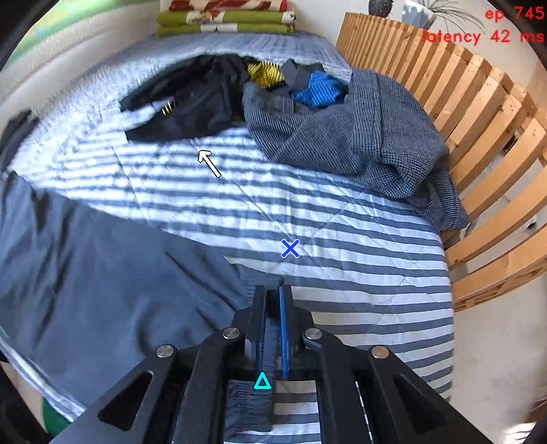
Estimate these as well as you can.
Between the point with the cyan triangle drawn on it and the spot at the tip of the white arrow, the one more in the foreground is the point with the cyan triangle drawn on it.
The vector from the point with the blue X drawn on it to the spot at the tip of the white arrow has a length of 17.4 cm.
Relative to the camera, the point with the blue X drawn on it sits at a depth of 21.3 cm.
